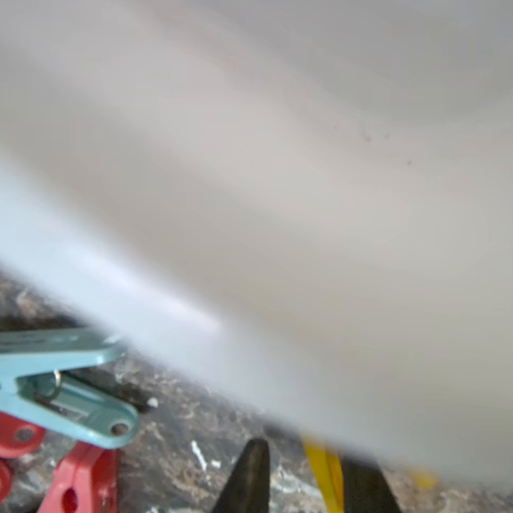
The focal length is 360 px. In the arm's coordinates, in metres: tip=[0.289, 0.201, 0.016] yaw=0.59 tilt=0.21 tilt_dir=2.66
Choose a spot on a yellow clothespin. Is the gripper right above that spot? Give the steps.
Yellow clothespin: at (325, 481)
Where the gripper would land: (306, 457)
Error right in the image ≈ 0.005 m
Error up in the image ≈ -0.002 m
Image right, in the arm's axes = (cos(yaw), sin(yaw)) = (cos(0.59), sin(0.59)) = (0.831, 0.556)
Image up, in the arm's axes = (-sin(yaw), cos(yaw)) = (-0.556, 0.831)
Move = error right × image right + error up × image up = 0.005 × (0.831, 0.556) + (-0.002) × (-0.556, 0.831) = (0.005, 0.001) m
Goal = tip + move = (0.289, 0.201) + (0.005, 0.001) = (0.294, 0.202) m
Length of the move = √(0.005² + 0.001²) = 0.005 m
Lined up (within 0.02 m)? 0.005 < 0.02, so yes
